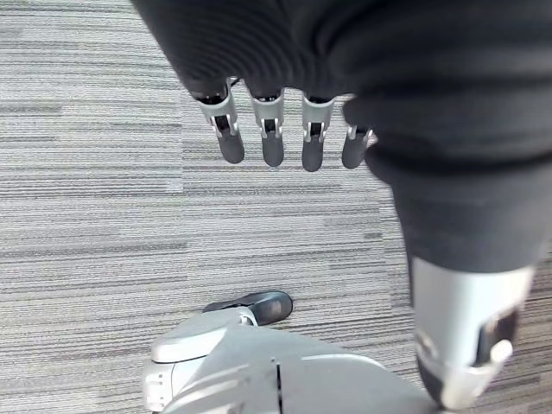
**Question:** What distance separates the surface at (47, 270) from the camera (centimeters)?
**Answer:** 56.0cm

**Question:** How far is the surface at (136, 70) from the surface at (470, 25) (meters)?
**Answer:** 0.790m

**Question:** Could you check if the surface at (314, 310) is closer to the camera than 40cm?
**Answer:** no

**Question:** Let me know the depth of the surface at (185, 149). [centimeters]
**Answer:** 64.8cm

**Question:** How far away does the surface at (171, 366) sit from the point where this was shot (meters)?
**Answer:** 0.263m

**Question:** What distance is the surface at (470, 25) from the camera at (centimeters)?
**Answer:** 4.0cm

